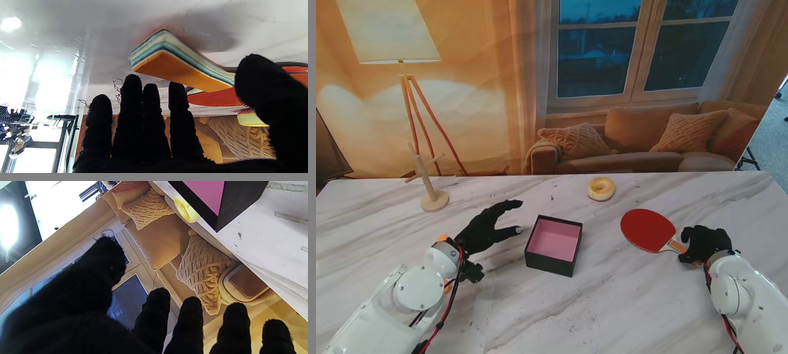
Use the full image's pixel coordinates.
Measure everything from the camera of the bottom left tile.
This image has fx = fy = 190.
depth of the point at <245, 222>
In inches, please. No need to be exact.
12 in, roughly.
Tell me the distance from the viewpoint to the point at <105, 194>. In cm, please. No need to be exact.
Estimated at 97 cm.
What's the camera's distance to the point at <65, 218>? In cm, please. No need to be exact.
Close to 410 cm.
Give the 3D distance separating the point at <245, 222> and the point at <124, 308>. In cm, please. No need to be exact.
Around 49 cm, point to point.
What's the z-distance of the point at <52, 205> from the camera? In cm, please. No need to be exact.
It's roughly 411 cm from the lens.
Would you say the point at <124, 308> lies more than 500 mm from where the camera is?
yes
